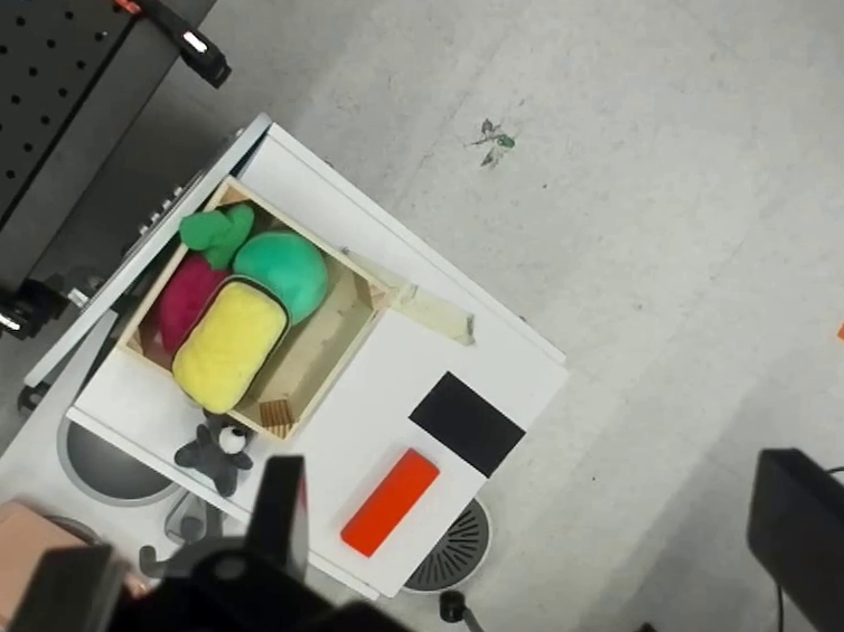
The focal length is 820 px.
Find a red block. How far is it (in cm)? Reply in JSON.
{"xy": [391, 503], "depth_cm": 64.1}
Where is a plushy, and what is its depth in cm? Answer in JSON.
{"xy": [231, 346], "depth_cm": 49.3}
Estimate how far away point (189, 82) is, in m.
1.264
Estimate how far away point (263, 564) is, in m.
0.116
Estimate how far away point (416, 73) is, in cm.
133.0
